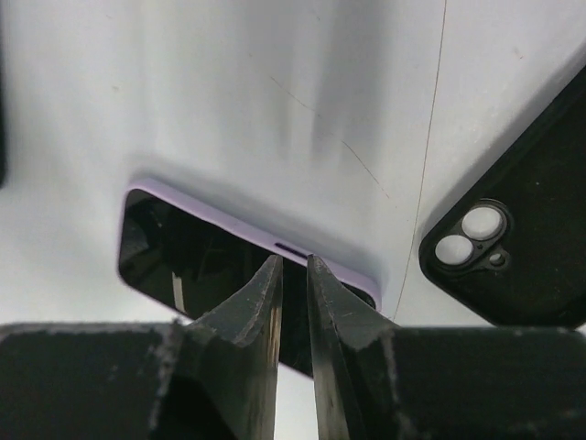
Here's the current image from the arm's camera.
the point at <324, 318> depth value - 8.2 cm.
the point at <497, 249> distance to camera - 16.0 cm.
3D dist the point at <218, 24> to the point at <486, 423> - 17.7 cm.
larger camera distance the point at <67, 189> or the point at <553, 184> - The point at <67, 189>.
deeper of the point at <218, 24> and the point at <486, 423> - The point at <218, 24>.
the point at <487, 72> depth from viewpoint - 14.2 cm.
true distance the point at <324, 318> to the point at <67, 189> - 20.9 cm.
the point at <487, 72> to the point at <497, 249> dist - 7.6 cm.
